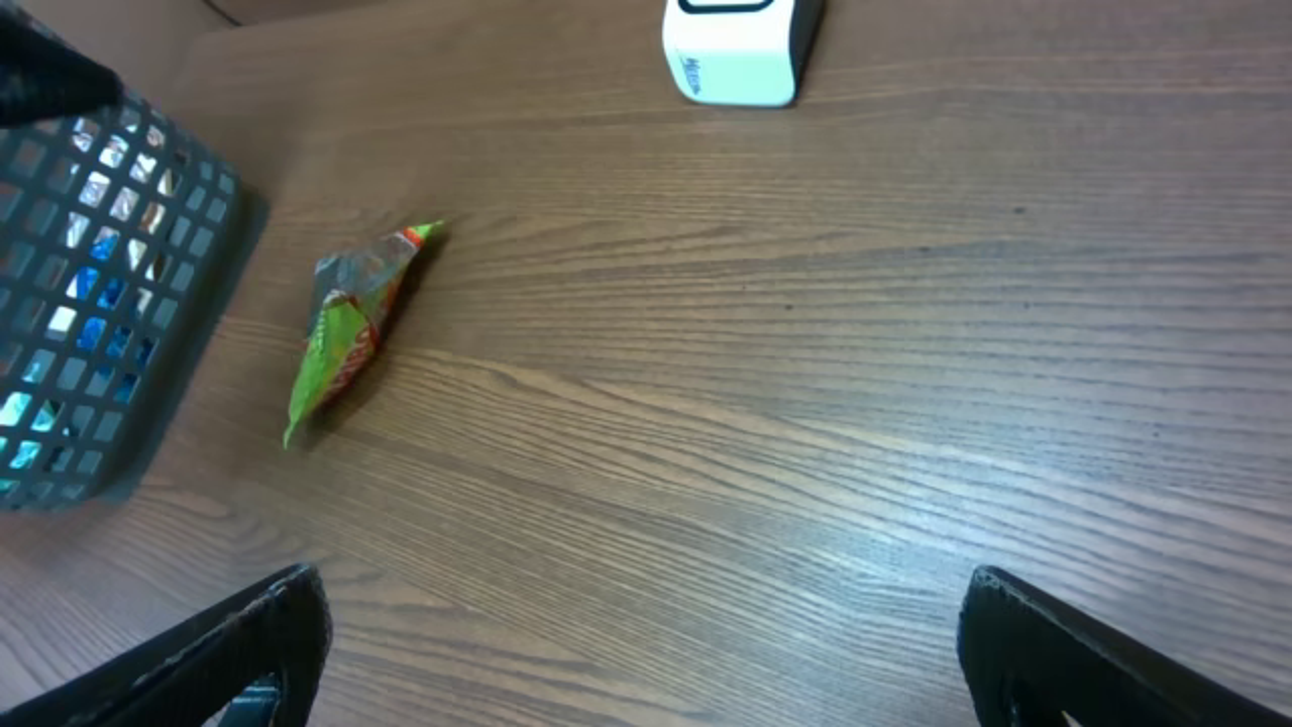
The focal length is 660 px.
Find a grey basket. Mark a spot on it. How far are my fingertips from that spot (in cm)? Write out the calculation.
Where the fingertips would meet: at (638, 601), depth: about 9.5 cm
Grey basket: at (128, 235), depth: about 55.0 cm
Forward = object depth - fingertip depth = 55.0 - 9.5 = 45.5 cm
Right of the fingertips: about -43.5 cm
Down from the fingertips: about -14.1 cm
Straight-line distance = sqrt(forward^2 + right^2 + down^2) = sqrt(45.5^2 + (-43.5)^2 + (-14.1)^2) = 64.5 cm
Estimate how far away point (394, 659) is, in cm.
43.5
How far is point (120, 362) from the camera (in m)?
0.567
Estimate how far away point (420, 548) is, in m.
0.455
